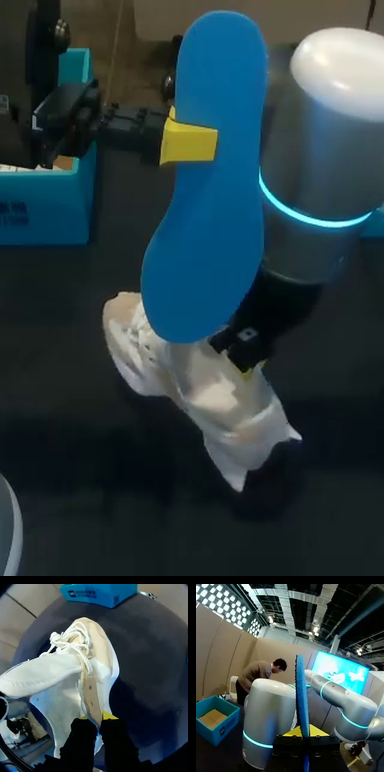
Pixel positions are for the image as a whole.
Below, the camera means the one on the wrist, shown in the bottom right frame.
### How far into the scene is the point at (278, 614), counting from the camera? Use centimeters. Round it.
570 cm

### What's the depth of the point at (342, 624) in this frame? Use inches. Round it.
175 in

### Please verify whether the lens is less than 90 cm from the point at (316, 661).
No

